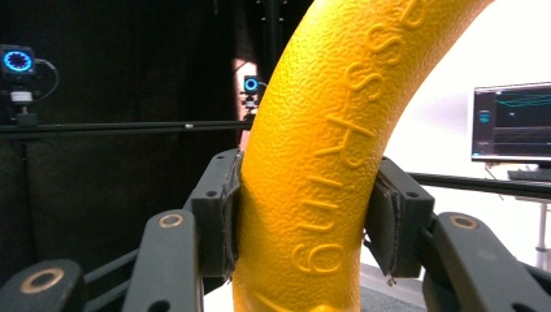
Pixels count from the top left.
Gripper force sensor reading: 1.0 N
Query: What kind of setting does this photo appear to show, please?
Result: An indoor lab or studio.
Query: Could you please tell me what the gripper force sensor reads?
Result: The gripper force sensor reads 1.0 N.
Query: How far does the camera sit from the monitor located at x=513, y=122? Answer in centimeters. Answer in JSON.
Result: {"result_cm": 126}
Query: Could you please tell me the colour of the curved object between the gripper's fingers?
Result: Yellow-orange.
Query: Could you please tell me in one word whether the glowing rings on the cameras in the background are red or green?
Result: Blue.
